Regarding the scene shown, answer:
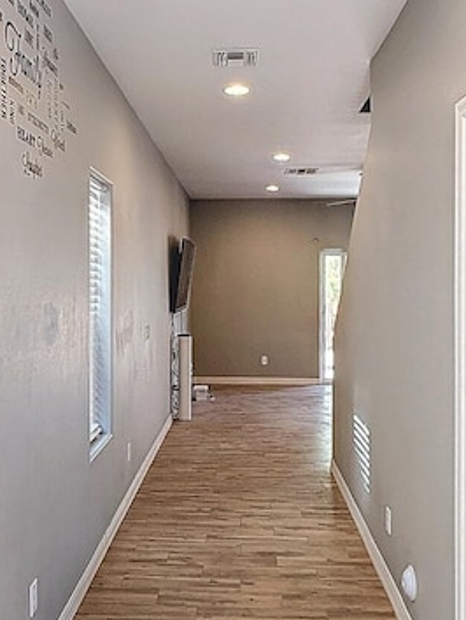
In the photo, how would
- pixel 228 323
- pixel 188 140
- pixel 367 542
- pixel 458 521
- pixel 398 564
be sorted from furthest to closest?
1. pixel 228 323
2. pixel 188 140
3. pixel 367 542
4. pixel 398 564
5. pixel 458 521

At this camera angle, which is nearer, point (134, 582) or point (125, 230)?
point (134, 582)

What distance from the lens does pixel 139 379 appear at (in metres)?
5.92

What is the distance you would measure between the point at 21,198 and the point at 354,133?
4120mm

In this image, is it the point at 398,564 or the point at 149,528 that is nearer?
the point at 398,564

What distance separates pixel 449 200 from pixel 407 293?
29.0 inches

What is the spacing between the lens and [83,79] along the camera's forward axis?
3736 mm

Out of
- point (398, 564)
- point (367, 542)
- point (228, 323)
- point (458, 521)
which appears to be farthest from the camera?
point (228, 323)

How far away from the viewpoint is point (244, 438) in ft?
24.7

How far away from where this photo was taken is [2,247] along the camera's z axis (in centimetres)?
245

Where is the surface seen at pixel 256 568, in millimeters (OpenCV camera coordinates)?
(123, 1370, 4112)

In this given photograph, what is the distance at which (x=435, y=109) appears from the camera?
9.44 feet

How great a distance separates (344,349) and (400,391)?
7.29ft

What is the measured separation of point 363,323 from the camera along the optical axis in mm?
4683

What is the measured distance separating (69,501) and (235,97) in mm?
2837

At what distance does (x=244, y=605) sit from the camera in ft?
11.9

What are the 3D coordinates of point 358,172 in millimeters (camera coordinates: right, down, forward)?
(1312, -1428, 8479)

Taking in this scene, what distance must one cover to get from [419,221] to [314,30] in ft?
3.93

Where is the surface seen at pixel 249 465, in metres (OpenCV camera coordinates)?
(0.13, 1.29, 6.47)

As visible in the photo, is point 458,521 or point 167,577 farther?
point 167,577

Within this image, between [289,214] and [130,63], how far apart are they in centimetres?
715

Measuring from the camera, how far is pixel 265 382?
1139cm

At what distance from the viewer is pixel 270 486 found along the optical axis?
5.82 metres
